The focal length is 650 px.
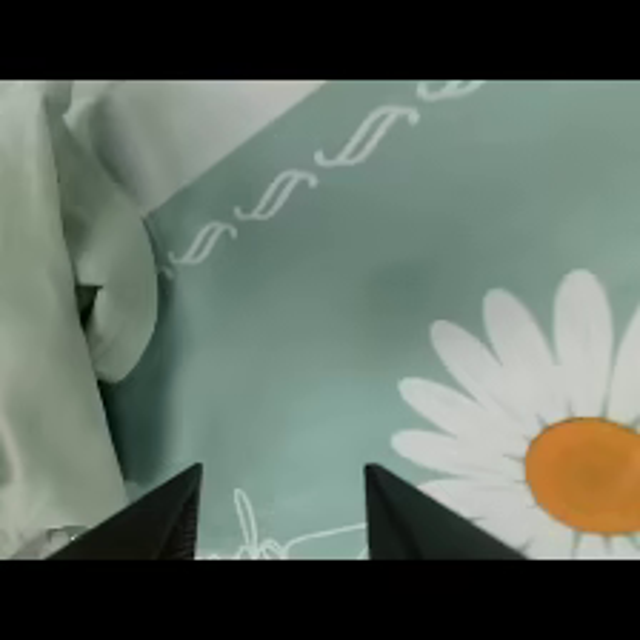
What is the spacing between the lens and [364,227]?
19.3 cm

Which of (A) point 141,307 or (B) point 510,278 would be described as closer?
(B) point 510,278

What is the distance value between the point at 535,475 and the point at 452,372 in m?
0.038

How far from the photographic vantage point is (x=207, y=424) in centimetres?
25.9

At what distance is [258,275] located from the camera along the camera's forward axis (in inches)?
8.58

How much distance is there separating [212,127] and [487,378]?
0.376 ft

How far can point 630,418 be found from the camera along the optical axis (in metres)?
0.174

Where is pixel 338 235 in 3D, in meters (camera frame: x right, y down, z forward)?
(0.018, -0.036, 0.198)

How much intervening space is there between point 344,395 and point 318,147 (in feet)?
0.261

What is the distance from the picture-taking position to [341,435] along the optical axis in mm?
224

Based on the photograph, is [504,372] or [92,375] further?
[92,375]

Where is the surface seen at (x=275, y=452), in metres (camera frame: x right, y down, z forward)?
(-0.001, 0.036, 0.244)

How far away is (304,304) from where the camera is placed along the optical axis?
8.38 inches

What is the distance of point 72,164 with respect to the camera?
0.789ft

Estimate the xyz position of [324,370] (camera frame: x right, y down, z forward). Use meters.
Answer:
(0.016, 0.005, 0.218)

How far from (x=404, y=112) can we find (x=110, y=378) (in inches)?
6.47

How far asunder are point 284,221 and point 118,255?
7.4cm

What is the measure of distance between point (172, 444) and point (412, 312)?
0.127 meters

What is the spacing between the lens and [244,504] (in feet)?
0.865

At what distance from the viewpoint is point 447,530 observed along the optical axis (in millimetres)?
146

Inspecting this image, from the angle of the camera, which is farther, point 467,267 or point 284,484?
point 284,484
